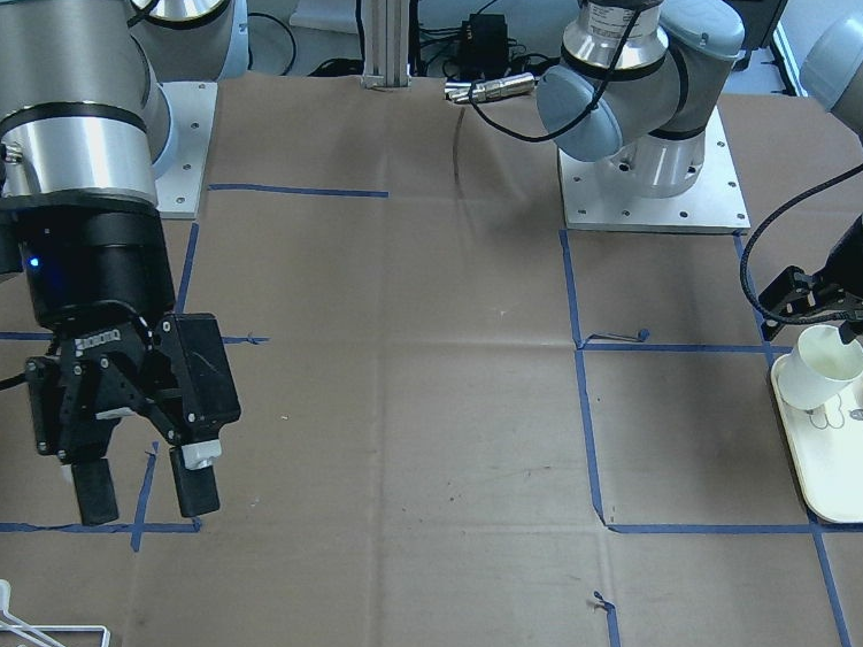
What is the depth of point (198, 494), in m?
0.416
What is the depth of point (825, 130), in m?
1.199
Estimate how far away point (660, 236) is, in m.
1.083
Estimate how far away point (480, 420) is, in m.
0.924
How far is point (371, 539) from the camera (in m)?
0.846
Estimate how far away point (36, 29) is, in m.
0.411
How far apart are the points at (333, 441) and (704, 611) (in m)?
0.437
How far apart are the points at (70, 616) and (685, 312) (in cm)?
78.8
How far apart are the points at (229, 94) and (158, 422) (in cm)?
89.6
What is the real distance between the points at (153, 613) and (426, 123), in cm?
75.5
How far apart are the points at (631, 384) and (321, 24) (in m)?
1.811
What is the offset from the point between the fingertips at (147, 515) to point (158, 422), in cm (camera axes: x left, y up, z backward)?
-1.8, 5.3, 3.4
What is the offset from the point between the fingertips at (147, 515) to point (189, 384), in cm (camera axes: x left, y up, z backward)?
-4.0, 7.3, 5.1
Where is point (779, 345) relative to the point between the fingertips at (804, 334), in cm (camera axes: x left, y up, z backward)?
-1.7, -0.3, -10.7
